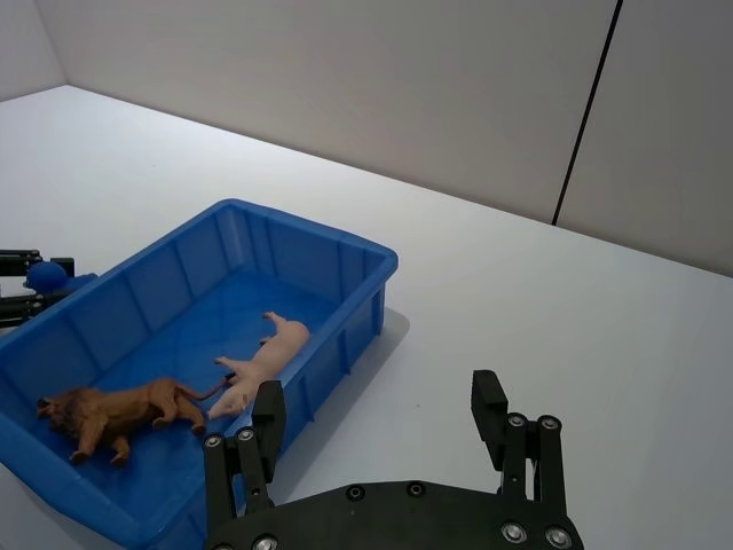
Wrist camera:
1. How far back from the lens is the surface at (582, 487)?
10.9 inches
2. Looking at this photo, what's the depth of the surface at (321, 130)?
24.4 inches
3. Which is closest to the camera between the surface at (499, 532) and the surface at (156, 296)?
The surface at (499, 532)
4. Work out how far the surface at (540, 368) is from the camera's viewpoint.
13.7 inches
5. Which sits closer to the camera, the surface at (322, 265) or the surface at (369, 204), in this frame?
The surface at (322, 265)
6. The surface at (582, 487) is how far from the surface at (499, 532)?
8.5 inches
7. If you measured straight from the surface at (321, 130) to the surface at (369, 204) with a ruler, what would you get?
6.2 inches
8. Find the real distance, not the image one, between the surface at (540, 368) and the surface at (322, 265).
7.6 inches
